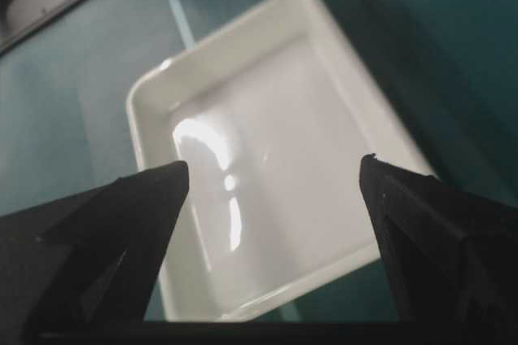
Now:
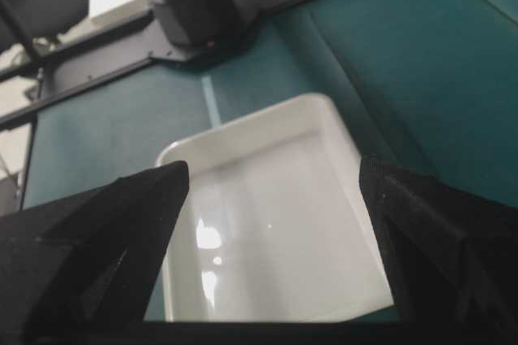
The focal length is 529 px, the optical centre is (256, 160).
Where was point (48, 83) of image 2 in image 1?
[2, 25]
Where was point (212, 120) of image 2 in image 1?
[184, 39]
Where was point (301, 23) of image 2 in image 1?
out of view
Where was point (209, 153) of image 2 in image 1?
[184, 80]
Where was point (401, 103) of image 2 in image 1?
out of view
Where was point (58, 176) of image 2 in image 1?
[27, 131]
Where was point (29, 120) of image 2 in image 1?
out of view
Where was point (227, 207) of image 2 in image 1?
[215, 139]
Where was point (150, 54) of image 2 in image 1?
out of view
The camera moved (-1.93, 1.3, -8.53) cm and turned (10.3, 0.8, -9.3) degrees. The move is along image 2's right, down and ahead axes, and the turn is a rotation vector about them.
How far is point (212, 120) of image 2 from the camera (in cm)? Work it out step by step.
Match in image 1: (184, 39)
Lens distortion: small
With the camera's turn undone = (184, 39) rotated by (-10.3, -0.8, 9.3) degrees = (191, 125)
Disparity in x = 191 - 212 = -21 px
Pixels from centre = 191 - 256 = -65 px
Depth = (focal length * move right - pixels from centre * move ahead) / disparity = (529 * (-1.93) - (-65) * (-8.53)) / (-21) = (-1020.97 - 554.45) / (-21) = -1575.42 / (-21) = 75.0 cm
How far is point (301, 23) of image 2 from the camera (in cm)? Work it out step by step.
Match in image 1: out of view, so can't triangulate
Estimated depth ~ 84.0 cm
